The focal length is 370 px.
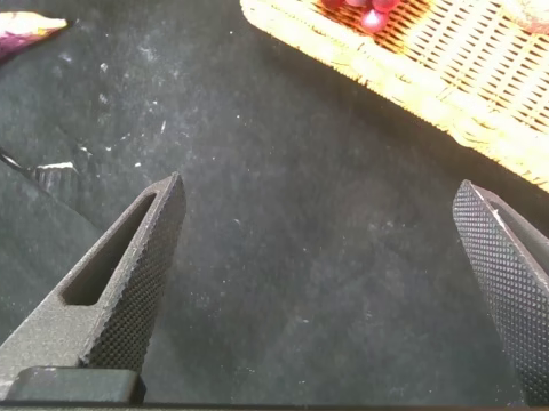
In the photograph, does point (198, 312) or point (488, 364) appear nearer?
point (488, 364)

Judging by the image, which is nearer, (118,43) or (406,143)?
(406,143)

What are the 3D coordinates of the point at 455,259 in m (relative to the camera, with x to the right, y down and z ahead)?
(0.128, 0.038, 0.255)

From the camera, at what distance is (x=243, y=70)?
1.019 feet

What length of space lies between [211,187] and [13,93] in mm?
238

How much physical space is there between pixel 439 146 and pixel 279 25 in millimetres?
149

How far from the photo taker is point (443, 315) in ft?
0.838

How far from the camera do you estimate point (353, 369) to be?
272mm

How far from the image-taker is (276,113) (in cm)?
30.0

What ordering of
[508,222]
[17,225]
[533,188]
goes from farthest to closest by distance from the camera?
[17,225], [533,188], [508,222]

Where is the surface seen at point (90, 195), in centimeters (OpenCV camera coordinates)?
(-16.7, -0.9, 34.5)

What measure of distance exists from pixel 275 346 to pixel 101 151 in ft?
0.762

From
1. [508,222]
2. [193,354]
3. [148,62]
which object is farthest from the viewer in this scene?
[148,62]

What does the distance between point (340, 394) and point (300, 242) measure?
117 mm

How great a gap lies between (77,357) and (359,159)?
239mm

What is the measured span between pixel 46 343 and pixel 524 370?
104mm

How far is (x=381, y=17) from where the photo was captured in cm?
25.3

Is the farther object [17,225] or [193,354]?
[17,225]

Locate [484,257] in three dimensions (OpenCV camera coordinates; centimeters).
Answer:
(6.0, 1.5, 10.3)

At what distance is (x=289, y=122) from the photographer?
0.972 ft

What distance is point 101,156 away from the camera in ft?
1.133

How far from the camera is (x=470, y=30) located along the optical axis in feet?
0.847

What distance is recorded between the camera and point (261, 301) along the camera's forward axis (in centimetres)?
29.5
